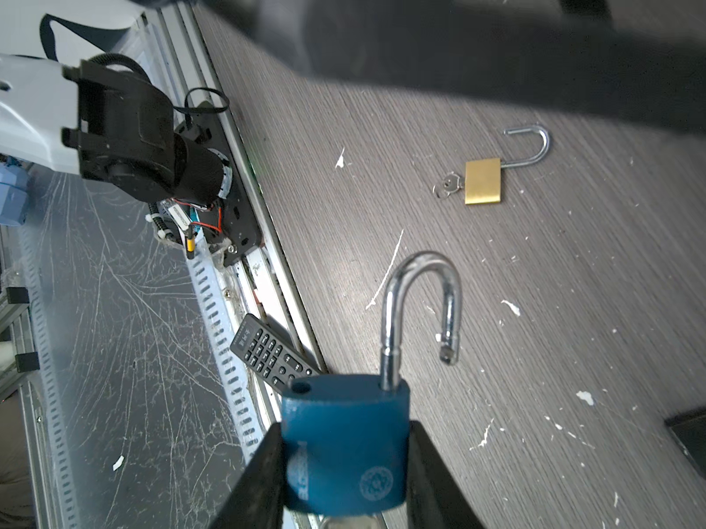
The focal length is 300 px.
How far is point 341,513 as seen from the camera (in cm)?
8.3

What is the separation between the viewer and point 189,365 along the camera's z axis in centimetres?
36.2

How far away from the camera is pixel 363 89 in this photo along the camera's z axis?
30.5cm

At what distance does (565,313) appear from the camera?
228 mm

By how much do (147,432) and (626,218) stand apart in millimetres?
550

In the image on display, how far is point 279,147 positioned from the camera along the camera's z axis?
34.0 centimetres

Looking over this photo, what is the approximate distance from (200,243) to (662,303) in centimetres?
43.5

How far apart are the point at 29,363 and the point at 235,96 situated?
0.55m

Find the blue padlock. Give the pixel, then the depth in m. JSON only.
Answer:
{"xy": [347, 440], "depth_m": 0.080}

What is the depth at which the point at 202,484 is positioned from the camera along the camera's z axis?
341 mm

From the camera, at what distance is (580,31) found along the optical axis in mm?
238

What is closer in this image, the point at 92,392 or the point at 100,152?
the point at 100,152

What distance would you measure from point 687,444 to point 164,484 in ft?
1.65

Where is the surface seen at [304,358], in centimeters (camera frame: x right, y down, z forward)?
(-4.9, 8.8, 29.3)

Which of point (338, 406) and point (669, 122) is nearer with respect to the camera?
point (338, 406)

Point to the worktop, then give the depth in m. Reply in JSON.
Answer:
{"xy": [583, 283], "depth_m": 0.226}

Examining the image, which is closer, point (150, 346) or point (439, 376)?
point (439, 376)

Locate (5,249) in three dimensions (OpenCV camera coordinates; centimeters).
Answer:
(-68.7, -2.9, 56.5)

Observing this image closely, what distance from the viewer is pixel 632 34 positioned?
0.23 meters
